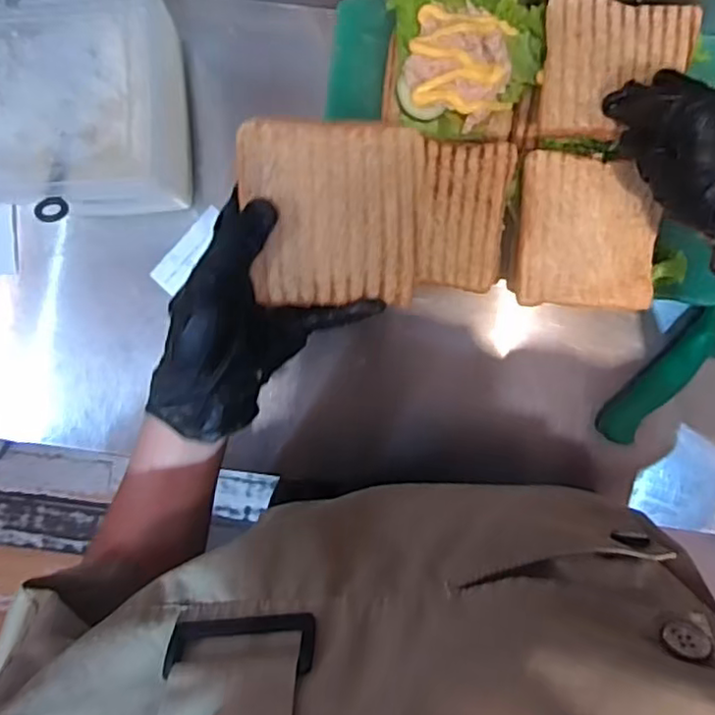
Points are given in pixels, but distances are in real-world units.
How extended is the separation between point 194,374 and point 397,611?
169 mm

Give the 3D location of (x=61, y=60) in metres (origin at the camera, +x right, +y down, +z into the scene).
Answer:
(-0.193, -0.194, 0.423)

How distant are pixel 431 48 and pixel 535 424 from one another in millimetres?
297

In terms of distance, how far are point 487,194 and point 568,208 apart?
0.056 metres

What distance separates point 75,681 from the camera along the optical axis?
9.76 inches

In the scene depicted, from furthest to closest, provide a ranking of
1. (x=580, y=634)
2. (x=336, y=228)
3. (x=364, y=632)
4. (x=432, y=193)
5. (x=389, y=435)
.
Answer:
1. (x=389, y=435)
2. (x=432, y=193)
3. (x=336, y=228)
4. (x=364, y=632)
5. (x=580, y=634)

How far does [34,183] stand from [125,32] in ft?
0.376

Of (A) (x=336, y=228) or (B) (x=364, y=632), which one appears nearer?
(B) (x=364, y=632)

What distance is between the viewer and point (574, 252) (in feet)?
1.507

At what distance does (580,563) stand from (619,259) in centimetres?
26.3

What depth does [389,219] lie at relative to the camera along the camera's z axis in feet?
1.203

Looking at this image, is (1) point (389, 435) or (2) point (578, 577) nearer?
(2) point (578, 577)

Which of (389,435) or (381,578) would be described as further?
(389,435)

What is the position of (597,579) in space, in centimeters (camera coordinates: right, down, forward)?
(9.9, 9.1, 26.6)

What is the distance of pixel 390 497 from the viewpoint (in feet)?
1.085

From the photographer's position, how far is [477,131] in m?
0.481

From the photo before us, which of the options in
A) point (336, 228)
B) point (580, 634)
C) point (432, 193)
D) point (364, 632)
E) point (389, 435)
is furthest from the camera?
point (389, 435)

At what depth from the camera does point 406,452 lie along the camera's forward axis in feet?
1.722

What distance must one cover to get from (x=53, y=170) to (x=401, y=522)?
0.323 metres

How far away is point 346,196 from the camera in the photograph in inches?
14.35

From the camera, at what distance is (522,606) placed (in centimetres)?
24.6

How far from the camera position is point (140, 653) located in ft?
0.848

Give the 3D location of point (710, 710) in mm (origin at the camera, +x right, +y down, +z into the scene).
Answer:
(118, 118, 217)
